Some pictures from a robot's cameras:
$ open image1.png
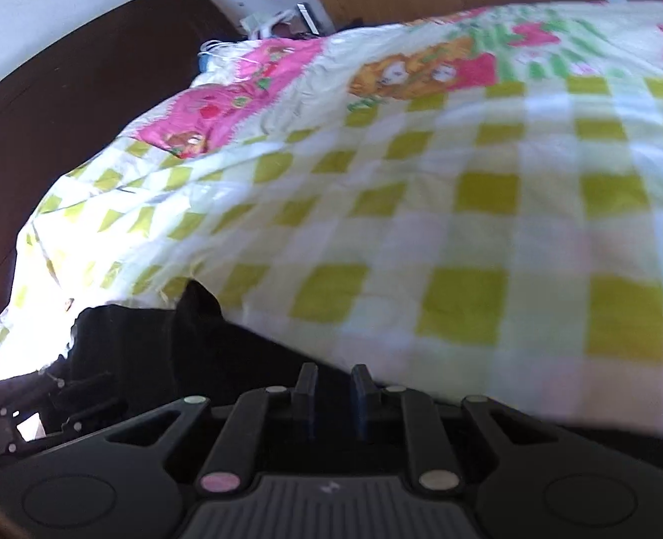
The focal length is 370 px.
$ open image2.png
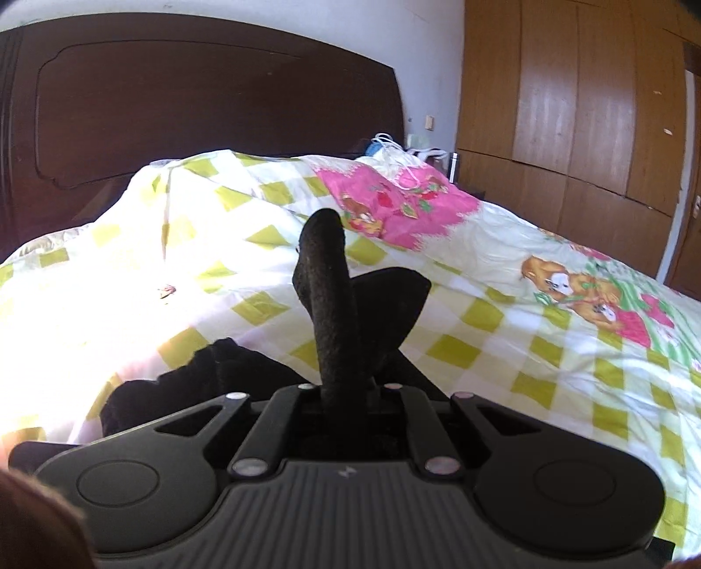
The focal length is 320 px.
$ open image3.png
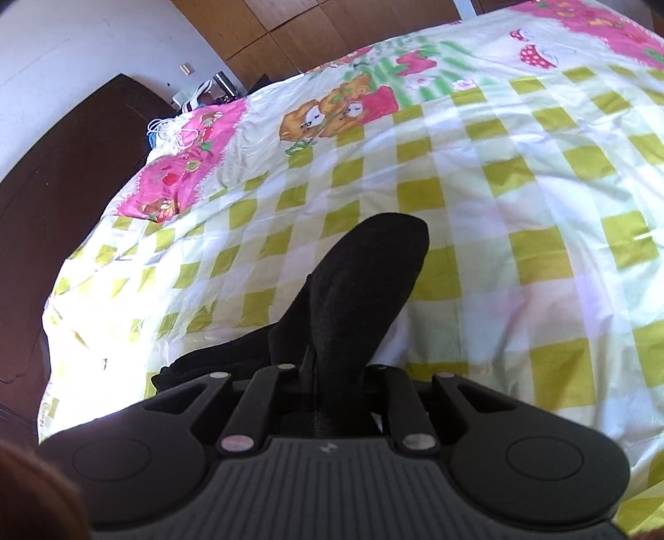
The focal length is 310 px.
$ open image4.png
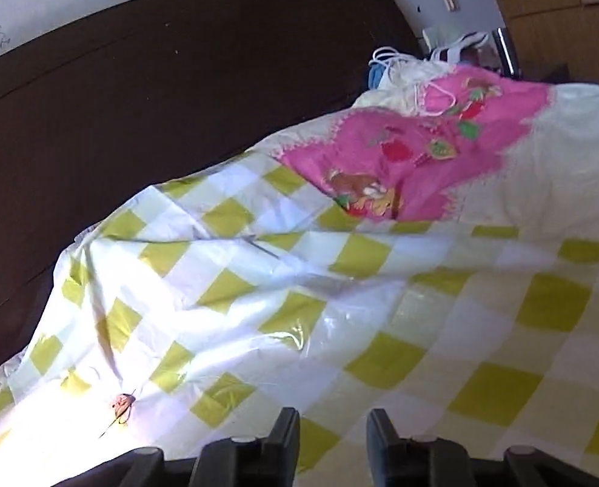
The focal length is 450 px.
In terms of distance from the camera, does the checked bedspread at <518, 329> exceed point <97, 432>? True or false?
False.
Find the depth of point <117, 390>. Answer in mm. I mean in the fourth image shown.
498 millimetres.
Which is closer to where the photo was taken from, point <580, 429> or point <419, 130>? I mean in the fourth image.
Point <580, 429>.
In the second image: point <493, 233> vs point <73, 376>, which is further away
Point <493, 233>.
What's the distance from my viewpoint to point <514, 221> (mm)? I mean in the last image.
493 millimetres.
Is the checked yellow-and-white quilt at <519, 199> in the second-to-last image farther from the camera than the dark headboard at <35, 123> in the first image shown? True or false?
False.
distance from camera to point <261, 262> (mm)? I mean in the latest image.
532 millimetres.
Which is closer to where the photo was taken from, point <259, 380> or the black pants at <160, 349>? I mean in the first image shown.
Point <259, 380>.
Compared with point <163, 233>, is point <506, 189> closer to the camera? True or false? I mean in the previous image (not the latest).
True.
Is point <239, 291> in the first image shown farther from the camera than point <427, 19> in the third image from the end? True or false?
False.
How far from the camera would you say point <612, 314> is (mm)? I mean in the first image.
166 millimetres.
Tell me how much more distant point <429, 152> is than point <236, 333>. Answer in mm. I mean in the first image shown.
81 millimetres.
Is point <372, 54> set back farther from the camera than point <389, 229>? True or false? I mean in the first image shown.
True.
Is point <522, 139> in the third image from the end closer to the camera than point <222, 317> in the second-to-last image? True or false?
False.
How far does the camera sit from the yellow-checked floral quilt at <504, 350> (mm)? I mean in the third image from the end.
390 millimetres.
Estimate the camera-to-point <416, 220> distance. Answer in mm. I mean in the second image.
785 millimetres.
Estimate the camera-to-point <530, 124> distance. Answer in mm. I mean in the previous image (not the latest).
329 millimetres.
